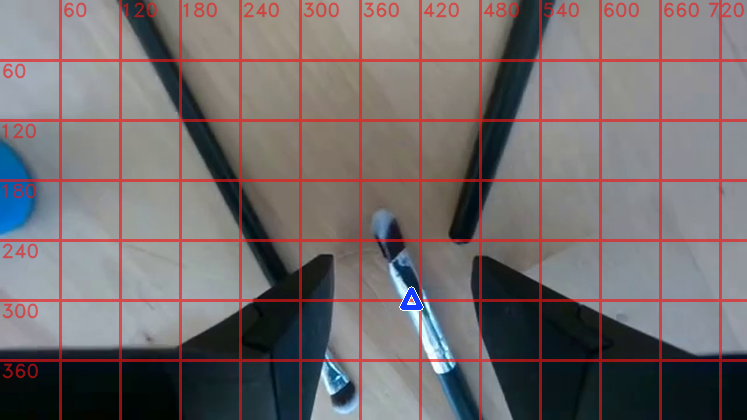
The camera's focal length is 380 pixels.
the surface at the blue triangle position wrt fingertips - right by 0.2 centimetres, down by 1.1 centimetres, forward by 0.3 centimetres
